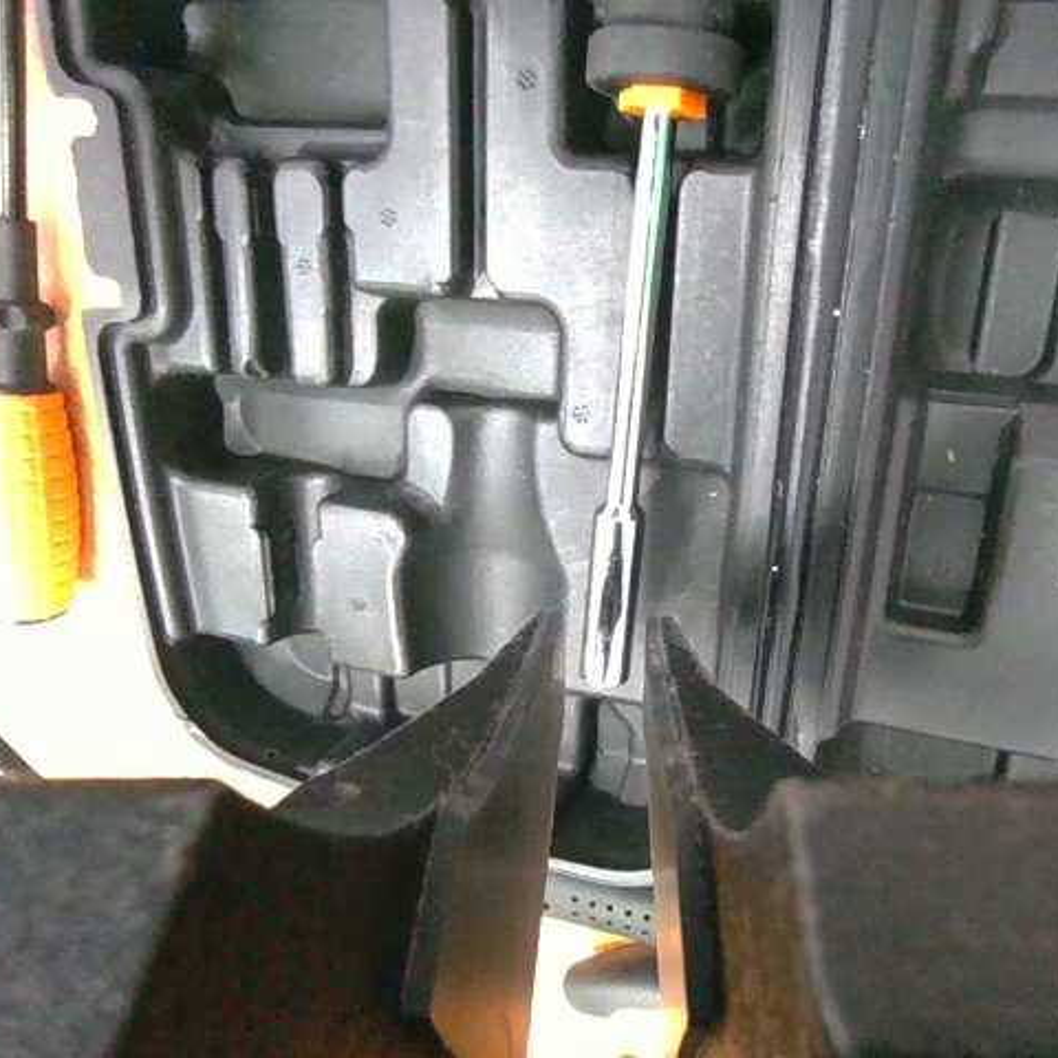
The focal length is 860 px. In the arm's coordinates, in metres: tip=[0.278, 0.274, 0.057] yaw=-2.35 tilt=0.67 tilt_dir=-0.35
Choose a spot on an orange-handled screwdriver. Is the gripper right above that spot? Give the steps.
Orange-handled screwdriver: at (31, 468)
Going straight down, the gripper lands at: (618, 619)
Offset right in the picture ≈ -0.177 m
Offset up in the picture ≈ 0.010 m
Picture right, in the arm's axes = (cos(yaw), sin(yaw)) = (cos(-2.35), sin(-2.35)) = (-0.703, -0.711)
Picture up, in the arm's axes = (-sin(yaw), cos(yaw)) = (0.711, -0.703)
Move = offset right * picture right + offset up * picture up = -0.177 * (-0.703, -0.711) + 0.010 * (0.711, -0.703) = (0.132, 0.119) m
Target = tip + move = (0.278, 0.274) + (0.132, 0.119) = (0.410, 0.393) m
Length of the move = sqrt(0.132^2 + 0.119^2) = 0.178 m
Lined up (within 0.02 m)? 0.178 >= 0.02, so no
